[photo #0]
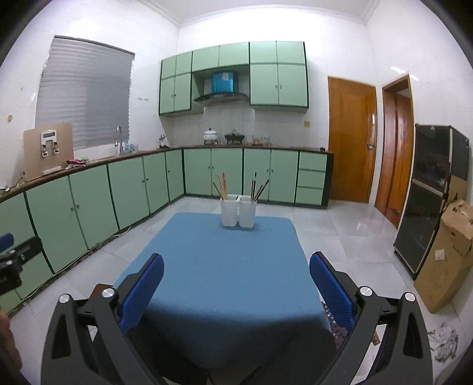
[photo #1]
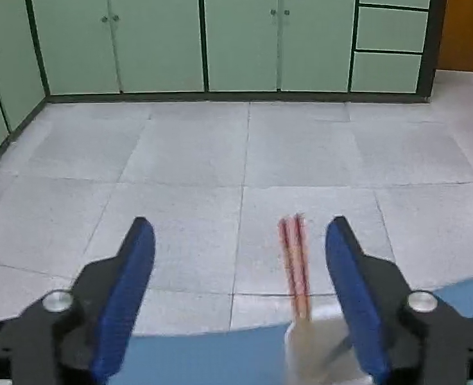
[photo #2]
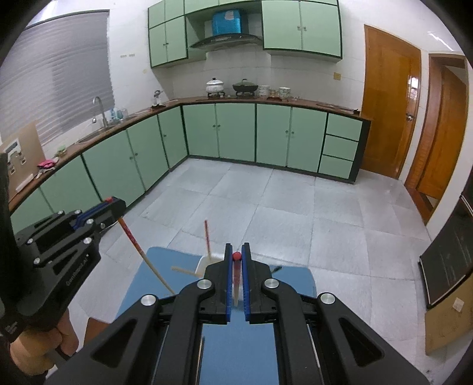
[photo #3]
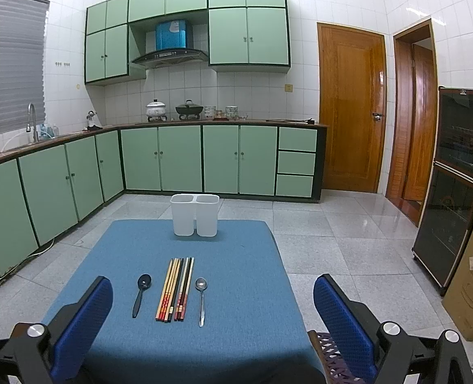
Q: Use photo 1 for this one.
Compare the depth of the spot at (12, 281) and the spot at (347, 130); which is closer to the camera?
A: the spot at (12, 281)
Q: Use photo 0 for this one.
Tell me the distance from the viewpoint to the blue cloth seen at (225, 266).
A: around 54 cm
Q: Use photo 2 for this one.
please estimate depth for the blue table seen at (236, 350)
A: around 35 cm
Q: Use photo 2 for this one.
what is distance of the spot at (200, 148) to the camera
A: around 226 cm
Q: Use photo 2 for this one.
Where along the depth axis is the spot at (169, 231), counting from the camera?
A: around 138 cm
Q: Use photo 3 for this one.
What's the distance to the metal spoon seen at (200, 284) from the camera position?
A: around 57 cm
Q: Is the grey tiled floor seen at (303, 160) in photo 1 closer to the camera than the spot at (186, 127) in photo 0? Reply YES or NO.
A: YES
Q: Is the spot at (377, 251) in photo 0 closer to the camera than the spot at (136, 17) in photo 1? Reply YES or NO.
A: YES
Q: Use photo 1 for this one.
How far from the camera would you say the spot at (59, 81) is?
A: around 199 cm
